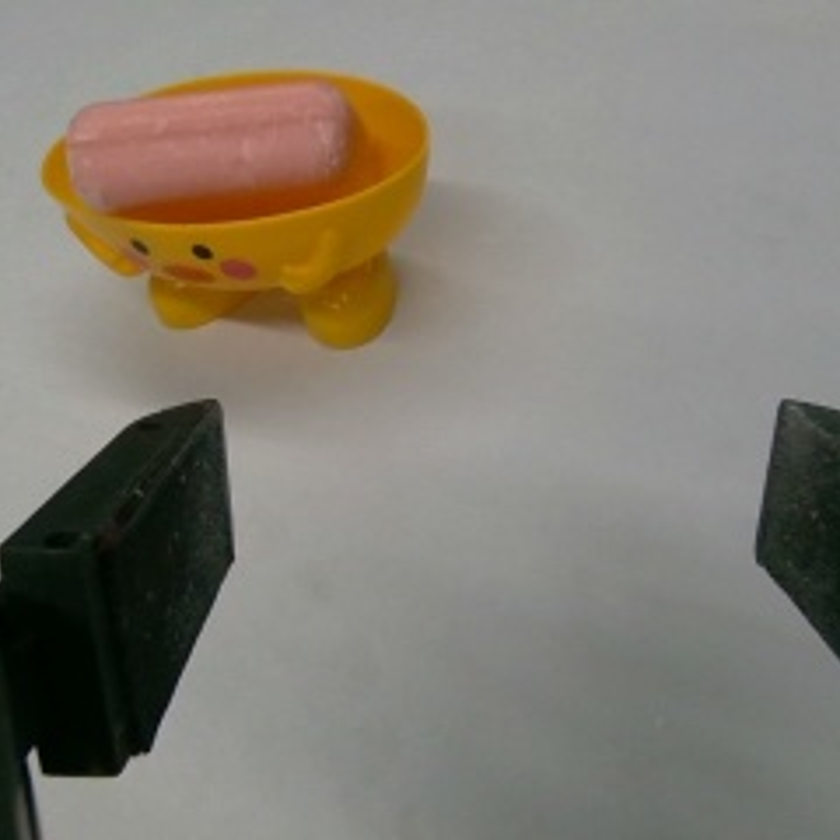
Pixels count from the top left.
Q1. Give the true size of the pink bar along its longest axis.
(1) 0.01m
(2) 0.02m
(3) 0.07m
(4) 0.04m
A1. 3

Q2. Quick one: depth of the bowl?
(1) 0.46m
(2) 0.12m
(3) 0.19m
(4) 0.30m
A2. 3

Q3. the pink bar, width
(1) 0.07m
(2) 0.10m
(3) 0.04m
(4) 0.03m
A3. 4

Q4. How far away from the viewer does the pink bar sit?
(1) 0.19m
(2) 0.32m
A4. 1

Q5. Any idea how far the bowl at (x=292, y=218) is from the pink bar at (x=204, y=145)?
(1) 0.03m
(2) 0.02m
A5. 1

